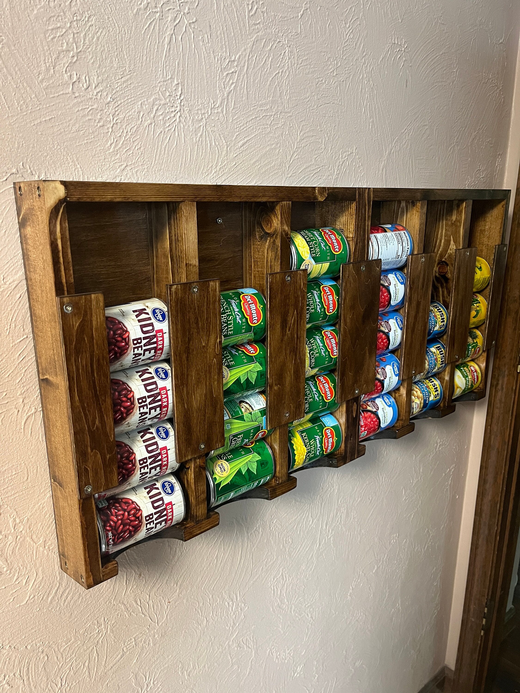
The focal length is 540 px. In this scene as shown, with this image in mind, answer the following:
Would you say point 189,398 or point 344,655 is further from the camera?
point 344,655

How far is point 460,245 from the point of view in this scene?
4.14ft

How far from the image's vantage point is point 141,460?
750 millimetres

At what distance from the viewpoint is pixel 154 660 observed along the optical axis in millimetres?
969

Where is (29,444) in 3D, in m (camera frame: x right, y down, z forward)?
(-0.31, 0.13, 0.74)

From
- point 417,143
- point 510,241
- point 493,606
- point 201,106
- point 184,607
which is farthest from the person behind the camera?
point 493,606

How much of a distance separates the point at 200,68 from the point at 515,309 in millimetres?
1115

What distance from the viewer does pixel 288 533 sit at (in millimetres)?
1176

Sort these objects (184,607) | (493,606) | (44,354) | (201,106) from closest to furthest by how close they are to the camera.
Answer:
(44,354) → (201,106) → (184,607) → (493,606)

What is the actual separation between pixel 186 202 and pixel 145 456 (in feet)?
1.16

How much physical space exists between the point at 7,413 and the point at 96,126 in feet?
1.31

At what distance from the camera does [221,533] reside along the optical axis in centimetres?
104

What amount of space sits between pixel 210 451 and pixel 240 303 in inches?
9.1

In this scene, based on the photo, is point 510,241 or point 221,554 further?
point 510,241

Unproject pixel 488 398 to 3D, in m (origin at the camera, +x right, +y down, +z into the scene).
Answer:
(0.70, 0.16, 1.67)

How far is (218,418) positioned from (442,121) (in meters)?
0.93

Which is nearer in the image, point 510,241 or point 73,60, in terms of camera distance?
point 73,60

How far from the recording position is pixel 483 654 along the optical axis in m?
1.80

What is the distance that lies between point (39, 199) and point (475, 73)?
3.89 feet

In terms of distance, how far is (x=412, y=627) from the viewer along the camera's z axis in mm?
1678

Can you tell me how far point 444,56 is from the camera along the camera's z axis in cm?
124

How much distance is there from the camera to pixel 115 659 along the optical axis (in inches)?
35.9

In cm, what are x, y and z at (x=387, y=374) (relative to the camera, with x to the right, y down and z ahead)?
(27, 6, 116)
